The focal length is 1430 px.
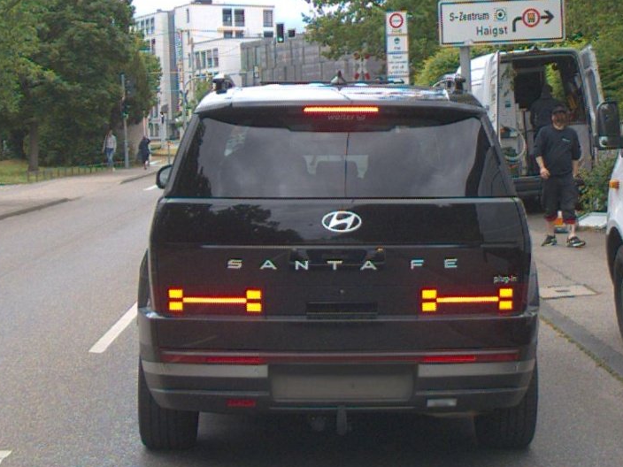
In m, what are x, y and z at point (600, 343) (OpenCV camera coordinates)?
(2.05, 0.75, 10.18)

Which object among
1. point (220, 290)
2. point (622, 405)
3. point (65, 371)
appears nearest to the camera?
point (220, 290)

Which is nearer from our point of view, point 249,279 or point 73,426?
point 249,279

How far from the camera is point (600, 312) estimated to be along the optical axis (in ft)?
38.0

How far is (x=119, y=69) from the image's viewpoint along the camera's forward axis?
7099 cm

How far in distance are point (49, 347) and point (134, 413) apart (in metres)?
2.49

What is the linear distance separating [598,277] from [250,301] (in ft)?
28.1

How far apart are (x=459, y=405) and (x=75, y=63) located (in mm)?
54037

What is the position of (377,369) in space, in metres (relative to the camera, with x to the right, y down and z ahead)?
(0.28, 0.54, 6.07)

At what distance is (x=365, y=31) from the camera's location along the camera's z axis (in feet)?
201

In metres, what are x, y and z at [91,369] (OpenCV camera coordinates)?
(-1.41, 0.83, 9.25)

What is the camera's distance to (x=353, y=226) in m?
5.95

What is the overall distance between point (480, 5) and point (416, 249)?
1722 centimetres

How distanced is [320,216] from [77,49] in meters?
53.9

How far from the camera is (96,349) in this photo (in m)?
10.0

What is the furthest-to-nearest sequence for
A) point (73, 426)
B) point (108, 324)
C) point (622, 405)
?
point (108, 324), point (622, 405), point (73, 426)

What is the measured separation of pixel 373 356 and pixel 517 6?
17.3 metres

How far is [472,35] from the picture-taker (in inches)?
897

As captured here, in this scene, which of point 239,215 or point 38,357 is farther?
point 38,357

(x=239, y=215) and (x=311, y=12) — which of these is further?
(x=311, y=12)

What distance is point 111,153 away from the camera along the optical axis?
62513mm

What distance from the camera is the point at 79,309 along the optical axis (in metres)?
12.5

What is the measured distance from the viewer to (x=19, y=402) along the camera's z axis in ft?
26.9
